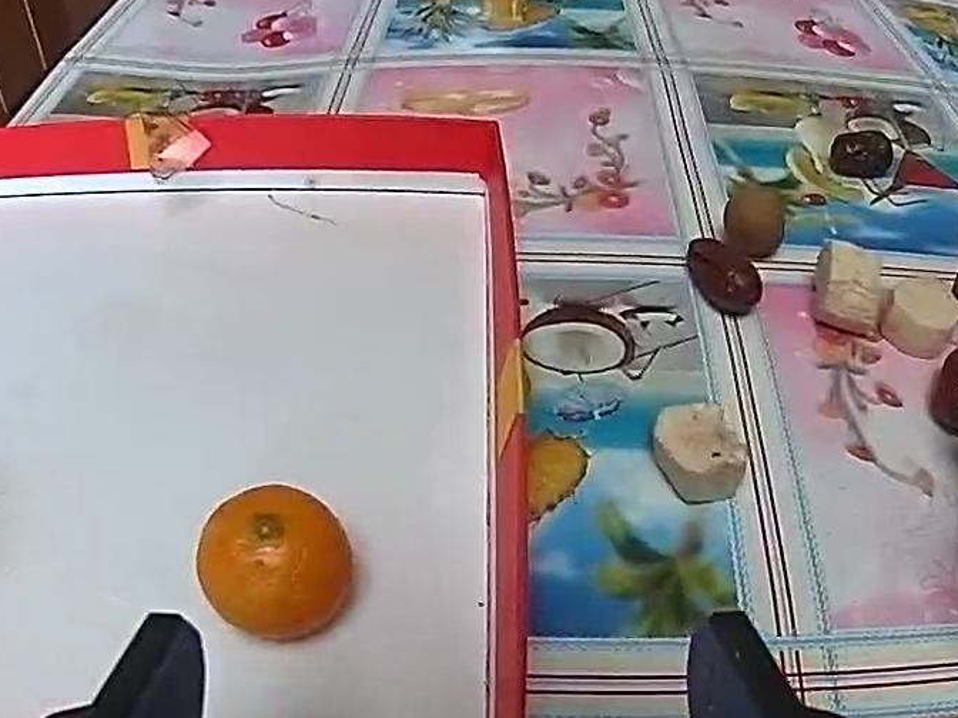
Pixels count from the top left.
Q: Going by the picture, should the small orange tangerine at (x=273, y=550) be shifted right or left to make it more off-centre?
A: left
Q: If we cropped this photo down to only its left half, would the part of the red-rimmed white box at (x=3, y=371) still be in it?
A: yes
